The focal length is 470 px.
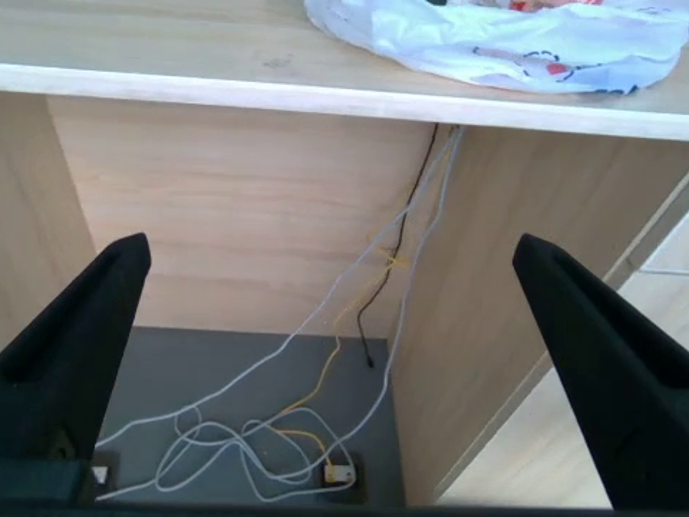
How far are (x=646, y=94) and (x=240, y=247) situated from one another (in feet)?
2.463

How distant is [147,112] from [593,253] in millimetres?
656

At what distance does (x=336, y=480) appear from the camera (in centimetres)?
99.3

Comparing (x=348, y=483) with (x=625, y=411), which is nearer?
(x=625, y=411)

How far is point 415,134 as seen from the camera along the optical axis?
2.659 feet

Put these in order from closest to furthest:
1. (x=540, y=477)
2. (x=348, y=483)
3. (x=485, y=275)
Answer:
(x=485, y=275)
(x=540, y=477)
(x=348, y=483)

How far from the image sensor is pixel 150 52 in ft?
1.041

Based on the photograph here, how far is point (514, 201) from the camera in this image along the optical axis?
0.617m

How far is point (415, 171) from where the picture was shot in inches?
33.88

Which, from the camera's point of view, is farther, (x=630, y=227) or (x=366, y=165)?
(x=366, y=165)

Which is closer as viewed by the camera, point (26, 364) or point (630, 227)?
point (26, 364)

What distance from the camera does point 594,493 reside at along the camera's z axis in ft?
2.763

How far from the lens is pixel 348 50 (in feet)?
1.163

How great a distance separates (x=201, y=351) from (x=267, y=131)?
23.68 inches

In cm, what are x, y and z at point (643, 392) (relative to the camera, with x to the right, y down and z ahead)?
(5.2, 2.4, 8.8)

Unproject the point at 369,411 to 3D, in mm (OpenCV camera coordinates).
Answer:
(54, 356, 1097)

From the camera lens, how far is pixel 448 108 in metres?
0.341

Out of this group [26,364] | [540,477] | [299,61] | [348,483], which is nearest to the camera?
[26,364]

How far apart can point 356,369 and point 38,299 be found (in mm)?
715

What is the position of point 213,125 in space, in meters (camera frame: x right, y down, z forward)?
(-0.217, -0.217, 0.761)

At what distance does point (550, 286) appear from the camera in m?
0.119

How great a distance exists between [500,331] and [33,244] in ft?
2.330

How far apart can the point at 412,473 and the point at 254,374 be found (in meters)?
0.414
